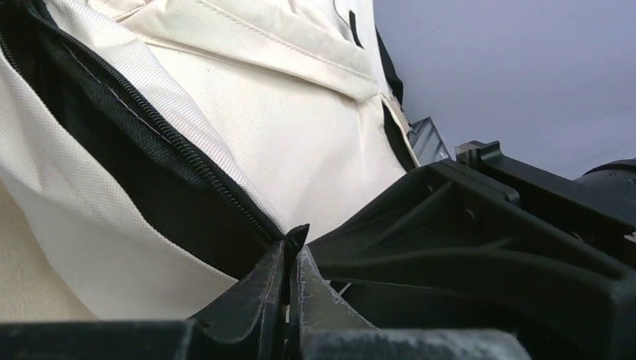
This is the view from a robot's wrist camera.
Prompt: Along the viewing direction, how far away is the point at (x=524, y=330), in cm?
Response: 11.6

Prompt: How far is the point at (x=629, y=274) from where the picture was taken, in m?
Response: 0.091

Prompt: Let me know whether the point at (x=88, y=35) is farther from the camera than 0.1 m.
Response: yes

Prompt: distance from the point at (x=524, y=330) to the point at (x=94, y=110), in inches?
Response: 6.5

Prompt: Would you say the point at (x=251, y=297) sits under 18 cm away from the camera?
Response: yes

